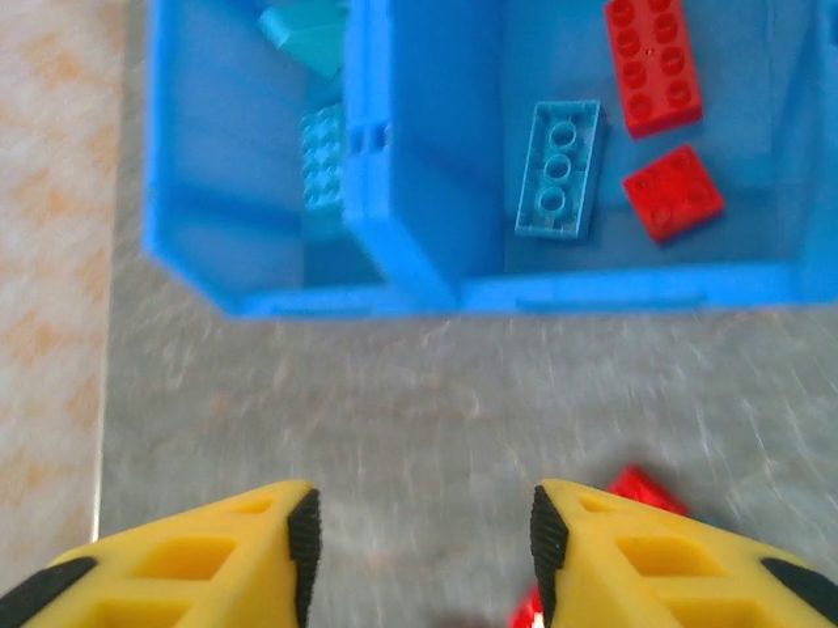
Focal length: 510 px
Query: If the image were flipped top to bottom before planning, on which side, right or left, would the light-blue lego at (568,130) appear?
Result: Right.
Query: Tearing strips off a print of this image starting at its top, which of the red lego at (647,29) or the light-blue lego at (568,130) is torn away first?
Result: The red lego.
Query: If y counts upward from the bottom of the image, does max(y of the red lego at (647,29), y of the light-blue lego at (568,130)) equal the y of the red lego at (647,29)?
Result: Yes.
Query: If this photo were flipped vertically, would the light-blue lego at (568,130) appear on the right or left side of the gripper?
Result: Right.
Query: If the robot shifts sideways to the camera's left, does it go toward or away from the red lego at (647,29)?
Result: Away from.
